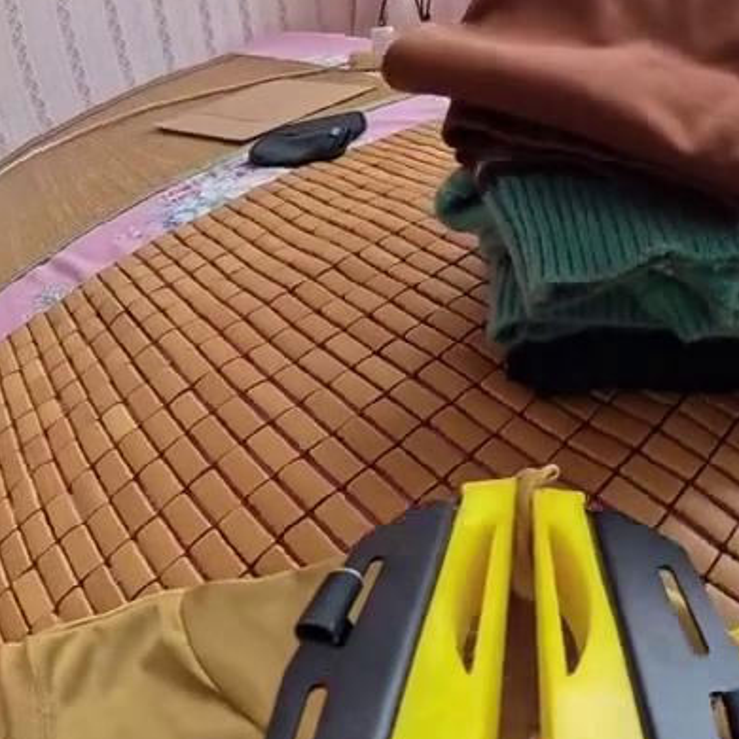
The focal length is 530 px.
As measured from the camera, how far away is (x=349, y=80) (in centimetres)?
113.2

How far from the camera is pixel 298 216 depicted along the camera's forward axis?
0.68 meters

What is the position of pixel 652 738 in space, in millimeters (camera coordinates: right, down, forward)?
(36, 49, 52)

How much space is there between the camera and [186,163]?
90.5 cm

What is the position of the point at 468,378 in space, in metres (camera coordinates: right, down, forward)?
(0.079, 0.006, 0.428)

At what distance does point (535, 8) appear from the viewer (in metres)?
0.38

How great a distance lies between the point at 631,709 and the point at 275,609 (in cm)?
29.1

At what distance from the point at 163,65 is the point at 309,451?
178.8 cm

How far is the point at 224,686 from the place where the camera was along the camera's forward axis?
283mm

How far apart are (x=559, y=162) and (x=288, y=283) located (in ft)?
1.01

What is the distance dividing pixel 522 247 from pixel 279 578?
0.869 feet

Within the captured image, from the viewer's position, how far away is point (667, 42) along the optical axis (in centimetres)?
32.9

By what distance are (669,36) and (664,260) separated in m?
0.21

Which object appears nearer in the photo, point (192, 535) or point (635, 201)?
point (635, 201)

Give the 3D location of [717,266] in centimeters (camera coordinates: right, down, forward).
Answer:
(19.6, -7.0, 26.6)

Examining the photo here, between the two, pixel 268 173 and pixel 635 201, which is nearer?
pixel 635 201

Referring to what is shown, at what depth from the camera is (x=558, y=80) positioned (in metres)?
0.30

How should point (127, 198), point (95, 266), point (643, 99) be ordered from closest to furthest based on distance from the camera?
1. point (643, 99)
2. point (95, 266)
3. point (127, 198)

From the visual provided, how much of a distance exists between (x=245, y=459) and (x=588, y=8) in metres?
0.44

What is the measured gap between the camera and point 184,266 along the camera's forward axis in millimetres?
641

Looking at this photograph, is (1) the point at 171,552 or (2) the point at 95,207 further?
(2) the point at 95,207

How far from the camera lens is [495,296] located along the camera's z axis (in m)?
0.39

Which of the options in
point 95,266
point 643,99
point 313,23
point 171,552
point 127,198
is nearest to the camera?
point 643,99
